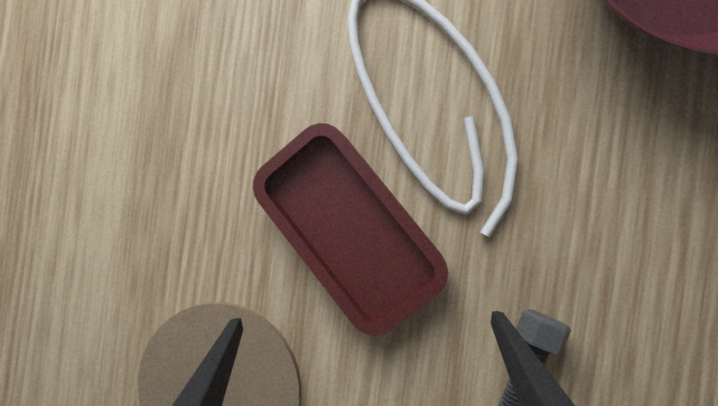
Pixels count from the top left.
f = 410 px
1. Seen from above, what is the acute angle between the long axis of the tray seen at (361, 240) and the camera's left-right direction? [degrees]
51 degrees
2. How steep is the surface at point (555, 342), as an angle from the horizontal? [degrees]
1 degree
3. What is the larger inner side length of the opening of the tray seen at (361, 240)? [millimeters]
86 millimetres
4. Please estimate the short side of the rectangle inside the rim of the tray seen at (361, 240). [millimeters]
40 millimetres
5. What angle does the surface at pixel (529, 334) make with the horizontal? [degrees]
60 degrees
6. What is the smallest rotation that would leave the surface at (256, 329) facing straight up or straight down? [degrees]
0 degrees
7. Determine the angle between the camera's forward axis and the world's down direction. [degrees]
8 degrees
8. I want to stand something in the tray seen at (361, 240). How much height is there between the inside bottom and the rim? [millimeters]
8 millimetres
